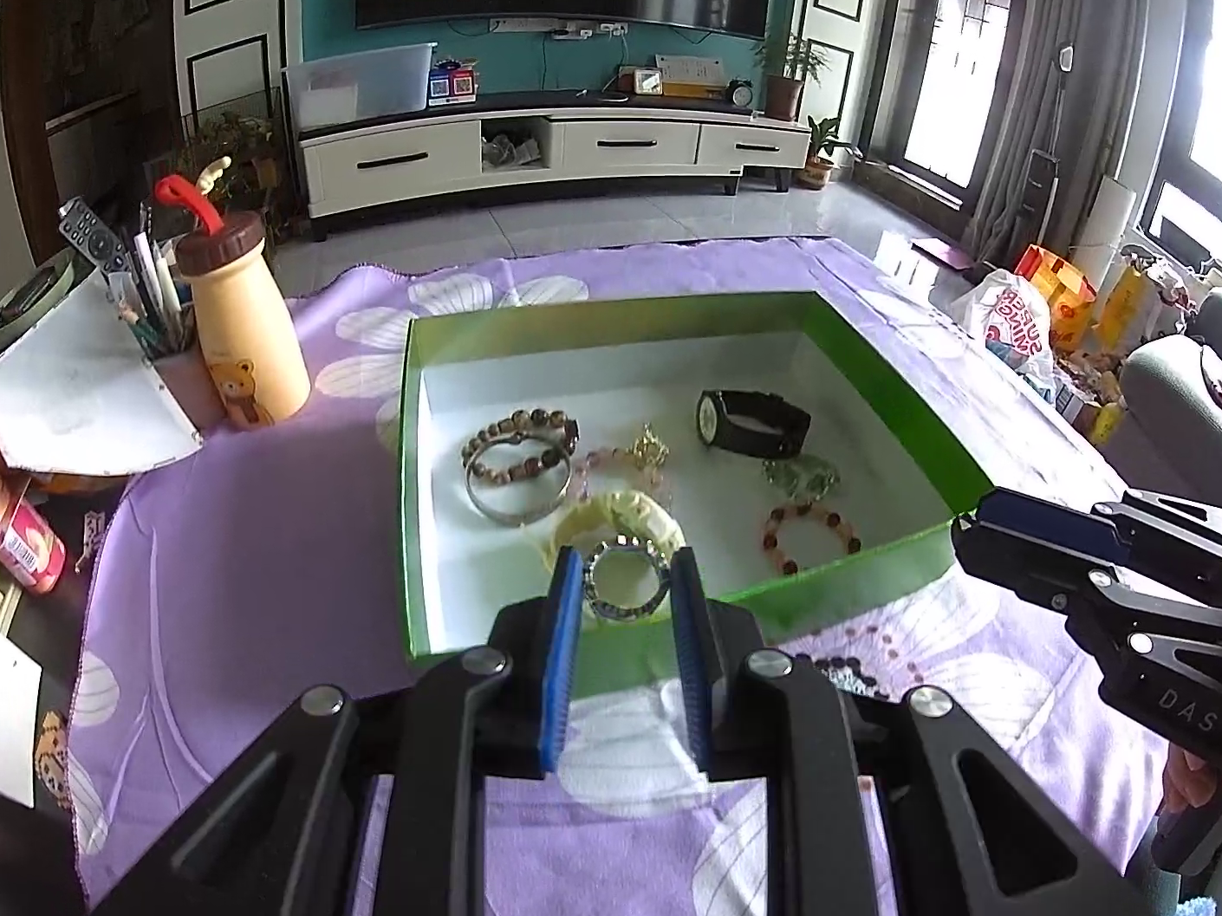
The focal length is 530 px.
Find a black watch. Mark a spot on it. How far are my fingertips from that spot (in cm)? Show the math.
Where the fingertips would meet: at (622, 565), depth: about 13.1 cm
Black watch: at (717, 406), depth: about 31.4 cm
Ahead = object depth - fingertip depth = 31.4 - 13.1 = 18.3 cm
Right of the fingertips: about 5.6 cm
Down from the fingertips: about -4.6 cm
Total distance = sqrt(ahead^2 + right^2 + down^2) = sqrt(18.3^2 + 5.6^2 + (-4.6)^2) = 19.7 cm
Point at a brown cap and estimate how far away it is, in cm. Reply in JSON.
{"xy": [201, 254], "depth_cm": 22.8}
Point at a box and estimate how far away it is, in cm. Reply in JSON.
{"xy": [620, 363], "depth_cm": 35.1}
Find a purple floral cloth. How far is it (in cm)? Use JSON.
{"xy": [244, 582], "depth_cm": 22.5}
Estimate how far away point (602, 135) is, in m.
1.692
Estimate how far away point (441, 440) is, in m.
0.314
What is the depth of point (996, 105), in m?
1.637
